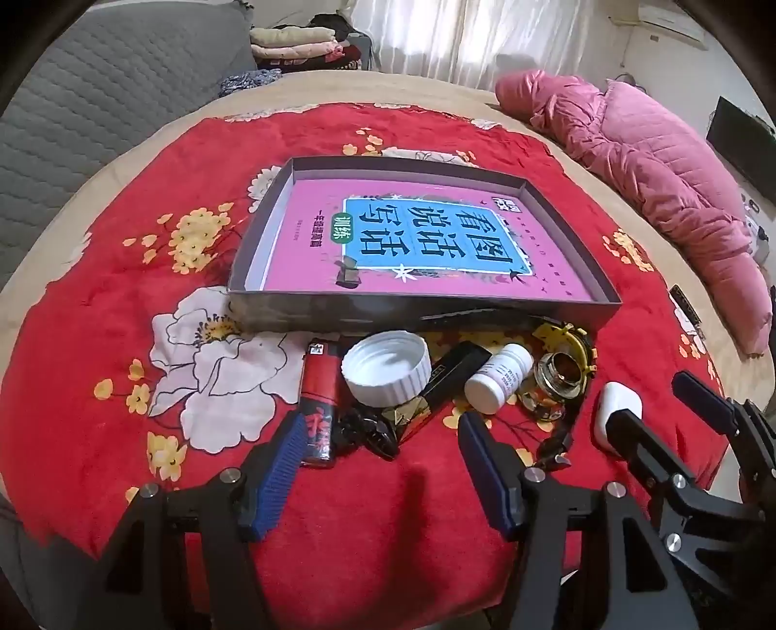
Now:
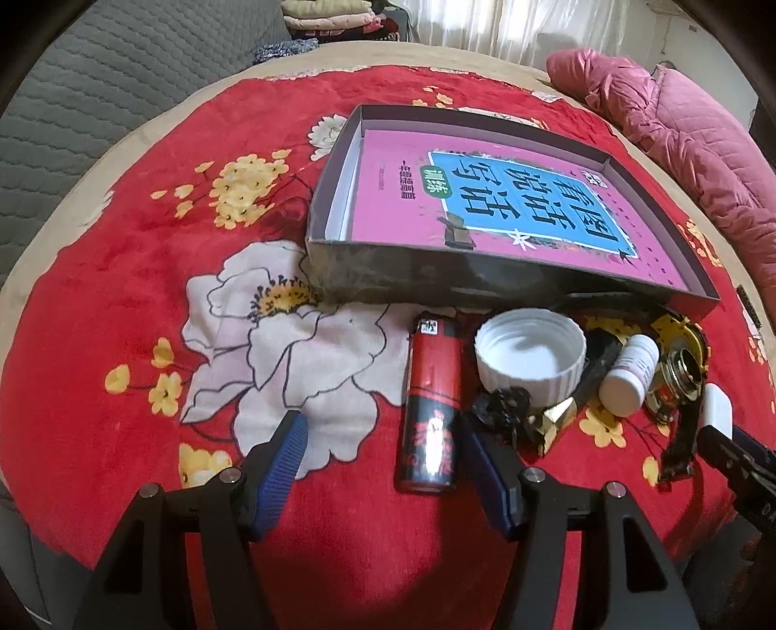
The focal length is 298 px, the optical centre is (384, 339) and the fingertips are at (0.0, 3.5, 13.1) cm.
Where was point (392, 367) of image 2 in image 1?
[289, 377]
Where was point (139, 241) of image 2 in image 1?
[115, 282]
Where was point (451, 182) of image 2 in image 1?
[355, 228]
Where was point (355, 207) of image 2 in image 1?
[273, 257]
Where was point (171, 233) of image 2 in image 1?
[140, 277]
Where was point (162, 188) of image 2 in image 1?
[131, 236]
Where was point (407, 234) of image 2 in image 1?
[308, 277]
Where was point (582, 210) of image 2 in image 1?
[479, 238]
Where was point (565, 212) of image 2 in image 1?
[458, 242]
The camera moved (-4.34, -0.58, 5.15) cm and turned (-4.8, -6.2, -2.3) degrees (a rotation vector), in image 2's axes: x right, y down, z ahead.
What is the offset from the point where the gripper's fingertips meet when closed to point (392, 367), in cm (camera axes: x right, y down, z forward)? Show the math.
Same point in image 1: (289, 377)
Lens distortion: too large to triangulate
Estimated depth ≈ 12.8 cm
Right of the camera = (x − centre x) × depth / focal length = (392 − 384) × 12.8 / 298 = 0.3 cm
Down from the camera = (y − centre y) × depth / focal length = (367 − 339) × 12.8 / 298 = 1.2 cm
From the fingertips = (right, down, depth) − fingertips = (0.3, 1.2, 12.8) − (0.0, 3.5, 13.1) = (0.3, -2.3, -0.3) cm
Between the fingers? no
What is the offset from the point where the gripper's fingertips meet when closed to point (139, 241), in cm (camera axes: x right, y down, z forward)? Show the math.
Same point in image 1: (115, 282)
Lens distortion: too large to triangulate
Estimated depth ≈ 15.7 cm
Right of the camera ≈ -18.3 cm
Down from the camera ≈ -7.4 cm
From the fingertips = (right, down, depth) − fingertips = (-18.3, -7.4, 15.7) − (0.0, 3.5, 13.1) = (-18.3, -10.9, 2.6) cm
Between the fingers? no
